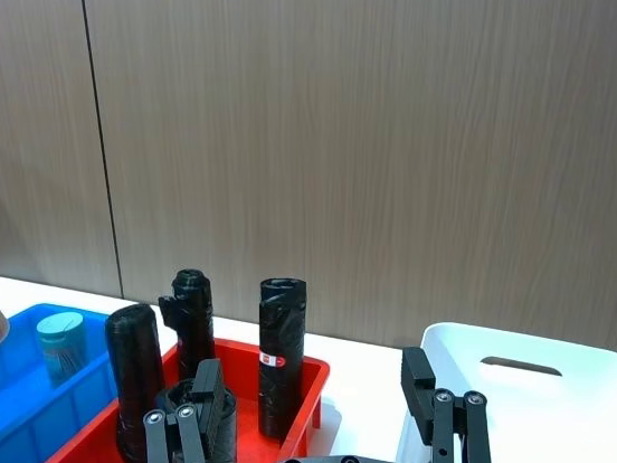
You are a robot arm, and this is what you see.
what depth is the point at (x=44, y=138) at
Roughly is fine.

690 millimeters

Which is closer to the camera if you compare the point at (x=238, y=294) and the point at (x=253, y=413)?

the point at (x=253, y=413)

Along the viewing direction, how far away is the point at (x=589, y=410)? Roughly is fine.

426 millimeters

